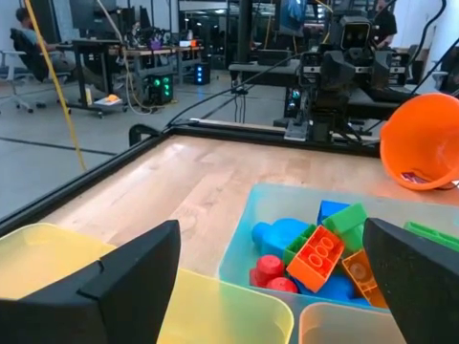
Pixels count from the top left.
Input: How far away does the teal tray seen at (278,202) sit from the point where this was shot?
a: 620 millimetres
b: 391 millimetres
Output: b
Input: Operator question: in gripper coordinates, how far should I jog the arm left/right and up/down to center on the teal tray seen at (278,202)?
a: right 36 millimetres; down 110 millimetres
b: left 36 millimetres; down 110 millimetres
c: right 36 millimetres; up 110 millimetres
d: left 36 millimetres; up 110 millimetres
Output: a
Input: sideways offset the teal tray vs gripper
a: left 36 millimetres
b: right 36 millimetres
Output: b
